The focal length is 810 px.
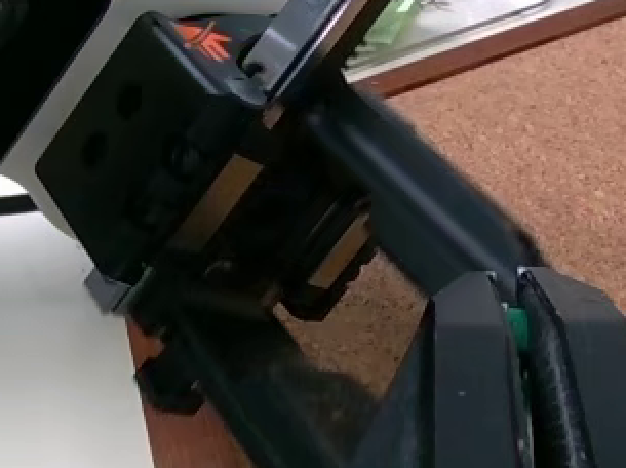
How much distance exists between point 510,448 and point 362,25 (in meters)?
0.081

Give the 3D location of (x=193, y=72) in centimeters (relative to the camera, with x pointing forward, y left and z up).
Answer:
(12.2, 1.7, 2.4)

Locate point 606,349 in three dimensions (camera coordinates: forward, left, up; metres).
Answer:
(0.074, -0.028, -0.011)

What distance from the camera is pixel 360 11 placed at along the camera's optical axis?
124 millimetres

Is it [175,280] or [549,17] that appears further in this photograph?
[549,17]

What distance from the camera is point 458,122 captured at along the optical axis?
286 mm

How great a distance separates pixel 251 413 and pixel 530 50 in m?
0.239

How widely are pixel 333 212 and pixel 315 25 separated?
0.036 m

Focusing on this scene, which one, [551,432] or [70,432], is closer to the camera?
[551,432]

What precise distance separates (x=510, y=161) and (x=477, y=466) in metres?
0.209

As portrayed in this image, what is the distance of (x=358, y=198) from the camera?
0.475 feet

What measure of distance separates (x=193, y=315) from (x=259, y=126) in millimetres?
35

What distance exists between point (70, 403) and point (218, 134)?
0.138 m

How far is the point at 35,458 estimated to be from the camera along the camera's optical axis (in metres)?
0.220

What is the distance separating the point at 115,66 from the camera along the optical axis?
13.1 centimetres

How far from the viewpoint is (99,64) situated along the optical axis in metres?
0.132

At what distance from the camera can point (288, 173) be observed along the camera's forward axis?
0.139 metres

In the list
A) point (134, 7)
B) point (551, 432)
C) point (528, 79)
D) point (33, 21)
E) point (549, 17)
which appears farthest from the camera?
point (549, 17)

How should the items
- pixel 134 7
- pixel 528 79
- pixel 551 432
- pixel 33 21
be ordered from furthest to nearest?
pixel 528 79, pixel 134 7, pixel 33 21, pixel 551 432

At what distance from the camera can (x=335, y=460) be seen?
0.117m

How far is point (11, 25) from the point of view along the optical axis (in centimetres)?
10.7

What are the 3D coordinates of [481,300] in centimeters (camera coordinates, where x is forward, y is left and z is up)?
(8.3, -1.7, -0.7)
